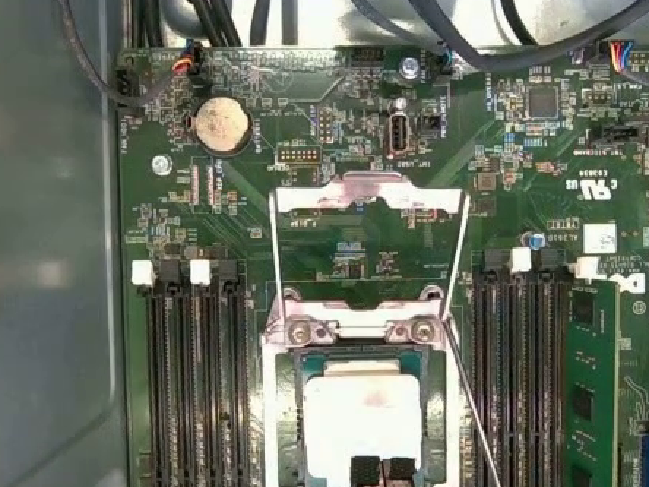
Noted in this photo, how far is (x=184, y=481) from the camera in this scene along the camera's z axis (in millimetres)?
222

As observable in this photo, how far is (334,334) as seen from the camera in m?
0.217

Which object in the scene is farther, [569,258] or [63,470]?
[569,258]

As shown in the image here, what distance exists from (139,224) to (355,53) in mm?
104

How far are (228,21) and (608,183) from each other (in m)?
0.162

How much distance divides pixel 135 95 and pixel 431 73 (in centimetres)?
11.1

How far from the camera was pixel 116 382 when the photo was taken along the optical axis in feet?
0.714

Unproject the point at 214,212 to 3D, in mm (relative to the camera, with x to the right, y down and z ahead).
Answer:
(-42, -12, 223)

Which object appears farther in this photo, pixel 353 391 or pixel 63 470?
pixel 353 391

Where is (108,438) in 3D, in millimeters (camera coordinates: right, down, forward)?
(-78, 71, 212)

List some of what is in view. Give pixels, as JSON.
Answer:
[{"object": "thin wire lever", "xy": [478, 426]}, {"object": "cpu cover", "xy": [370, 192]}]

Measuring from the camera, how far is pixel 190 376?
22.1 cm

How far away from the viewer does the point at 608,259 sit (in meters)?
0.221

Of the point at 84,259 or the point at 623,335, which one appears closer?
the point at 84,259

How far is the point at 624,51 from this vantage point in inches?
7.90

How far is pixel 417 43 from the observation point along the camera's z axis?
8.87 inches

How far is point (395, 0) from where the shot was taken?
234 mm

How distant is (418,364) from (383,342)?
0.051 ft
